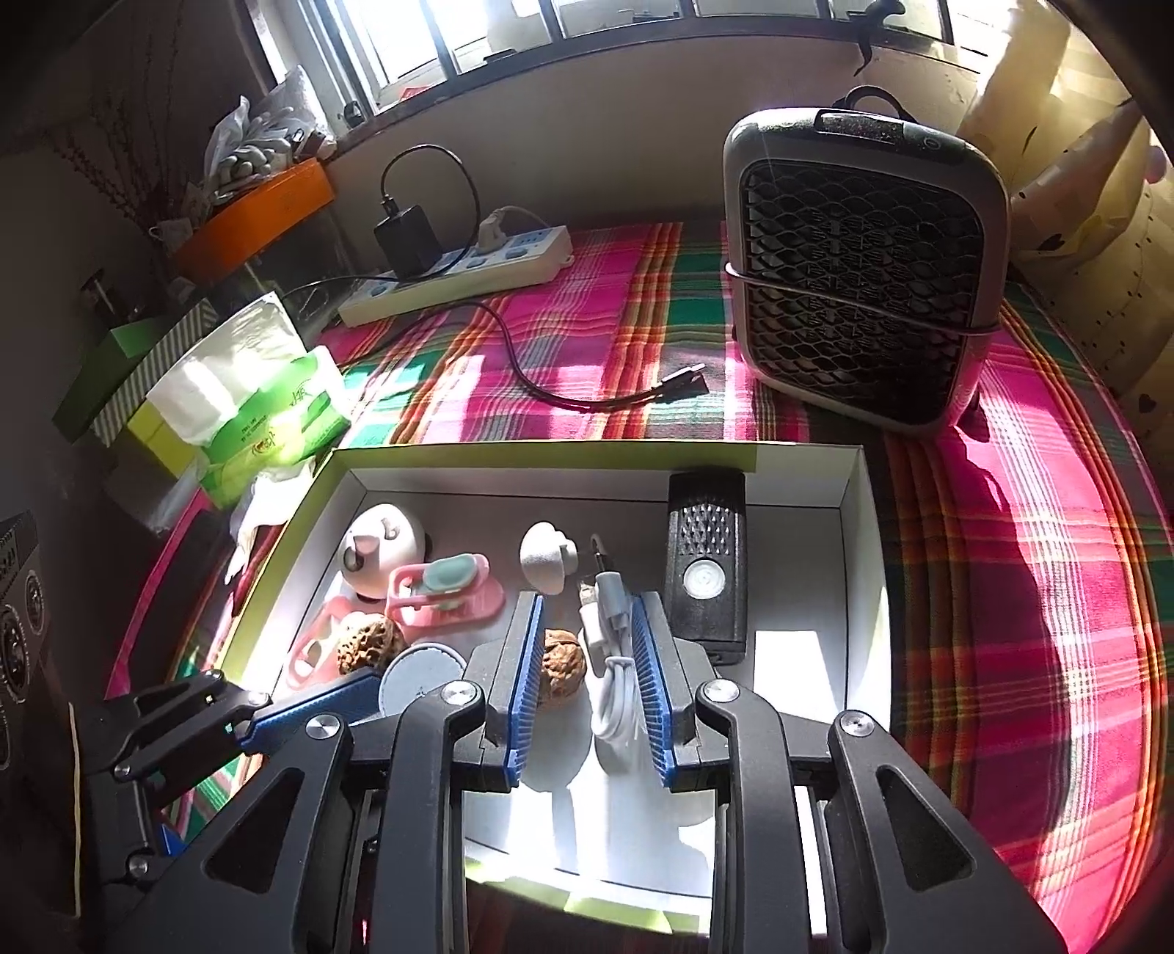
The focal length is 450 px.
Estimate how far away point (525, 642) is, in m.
0.10
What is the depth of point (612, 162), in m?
0.39
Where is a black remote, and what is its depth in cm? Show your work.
Pixel: (706, 501)
Opposite edges: (666, 566), (745, 566)
Size in the image = 745 − 666 = 79 px
Actual size ≈ 2.5 cm
Distance = focal length × actual size ÷ size in the image = 450 × 2.5 ÷ 79 = 14.2 cm
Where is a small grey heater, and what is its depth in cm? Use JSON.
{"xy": [866, 227], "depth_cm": 11.3}
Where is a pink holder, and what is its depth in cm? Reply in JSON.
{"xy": [422, 614], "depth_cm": 15.8}
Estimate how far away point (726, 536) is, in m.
0.14
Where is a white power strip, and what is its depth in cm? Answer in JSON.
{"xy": [532, 256], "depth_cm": 33.4}
